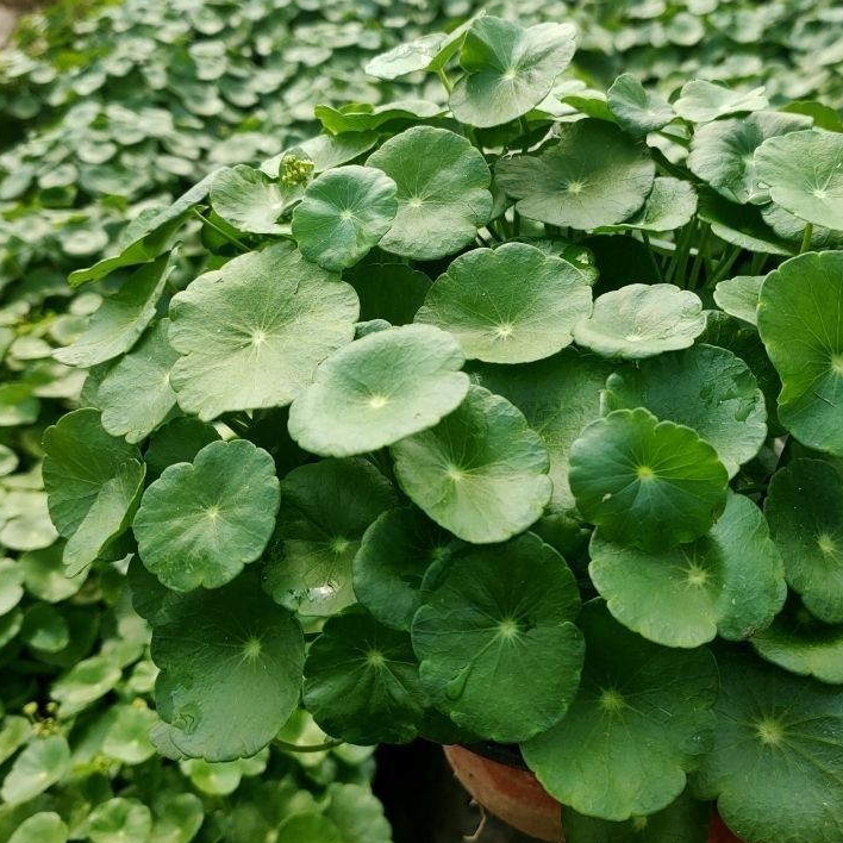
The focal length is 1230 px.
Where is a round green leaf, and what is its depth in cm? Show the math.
Position in the image: (626, 723)
Endpoints: (581, 811), (667, 649)
Span in pixels = √((667 − 581)² + (811 − 649)²) = 183 px
Real span ≈ 4.7 cm
Distance from the camera = focal length × real span / span in pixels = 1230 × 4.7 / 183 = 31.6 cm
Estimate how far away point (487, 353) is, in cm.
33.2
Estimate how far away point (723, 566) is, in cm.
31.1
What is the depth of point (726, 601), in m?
0.308
